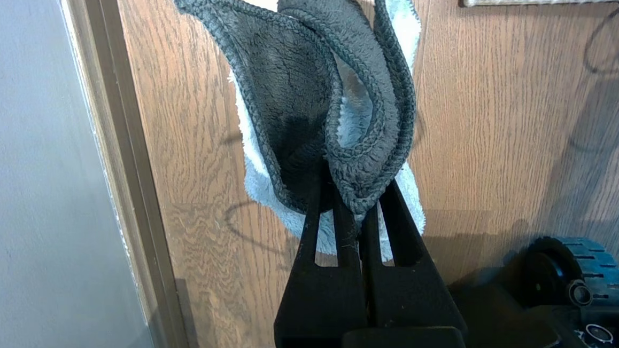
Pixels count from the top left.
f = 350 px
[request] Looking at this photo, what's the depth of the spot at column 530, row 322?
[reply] That's 0.365 metres.
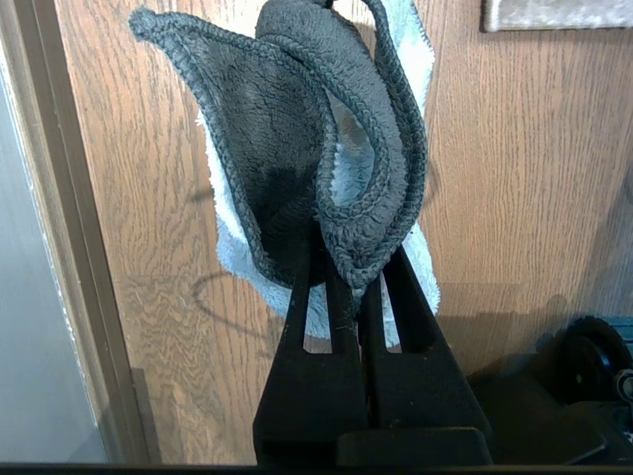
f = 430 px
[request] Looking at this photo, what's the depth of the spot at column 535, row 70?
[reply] That's 0.428 metres.
